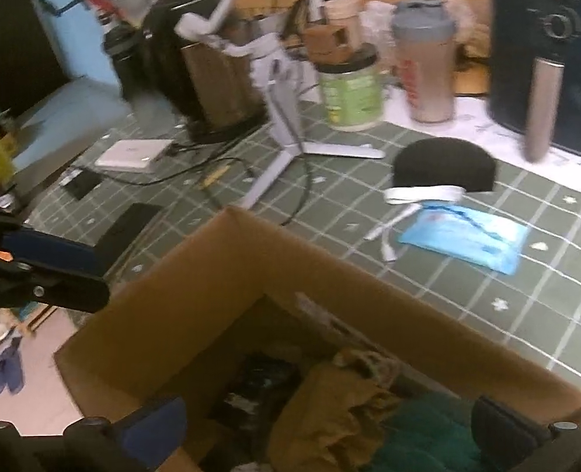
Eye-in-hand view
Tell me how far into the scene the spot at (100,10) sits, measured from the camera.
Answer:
73.9in
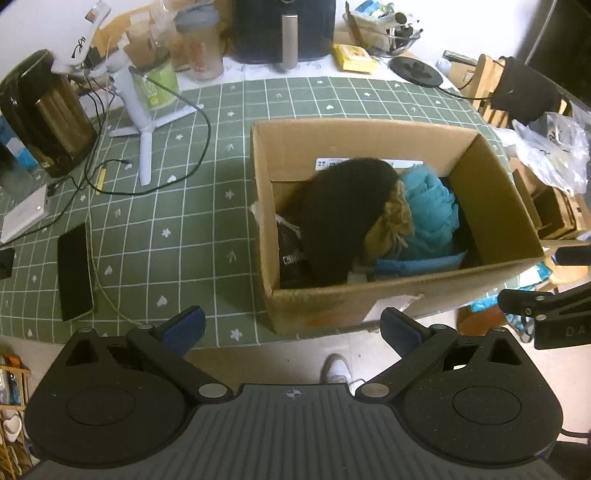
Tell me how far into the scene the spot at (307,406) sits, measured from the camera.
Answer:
2.2in
